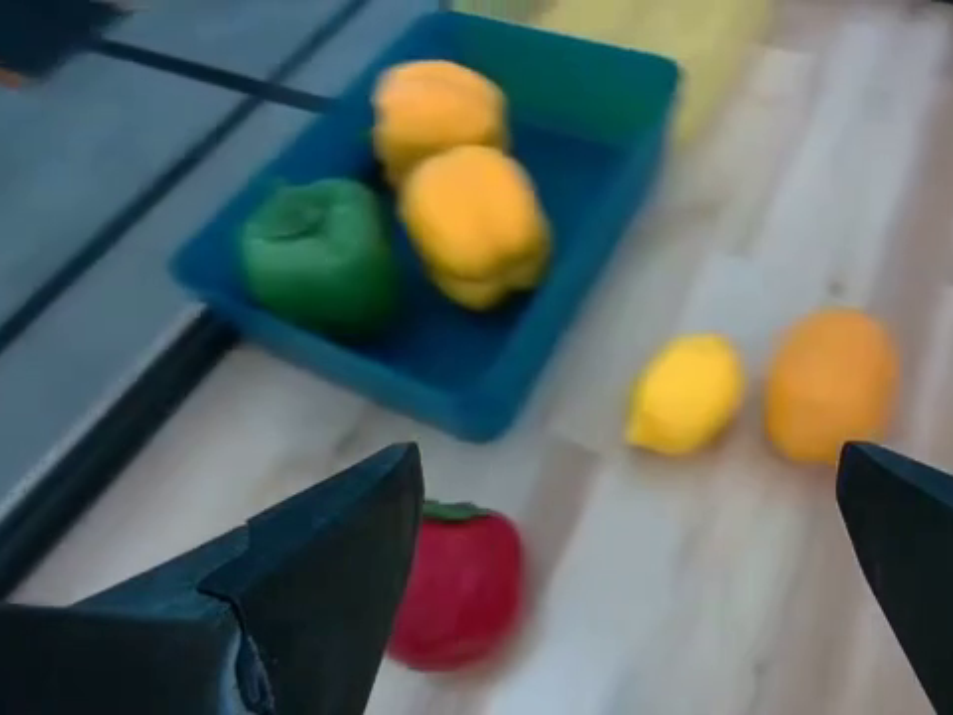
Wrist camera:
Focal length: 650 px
Is pulling the orange fruit seen at (x=830, y=382) to the right in the photo a way to move it away from the yellow lemon?
A. yes B. no
A
Which direction would be a mistaken instruction for sliding from the orange fruit seen at (x=830, y=382) over to the red toy in this image, right or left?
A. right B. left
A
Hooking the yellow lemon and towing it rightward across the picture would take it which way, toward the centre or away from the centre?
A. away from the centre B. toward the centre
A
From the camera's view, which way would the red toy have to be slid to move it away from the gripper, left or right?
A. right B. left
B
Reading the photo row by row from the top, which of the red toy or the yellow lemon would you reach first?
A. the red toy B. the yellow lemon
B
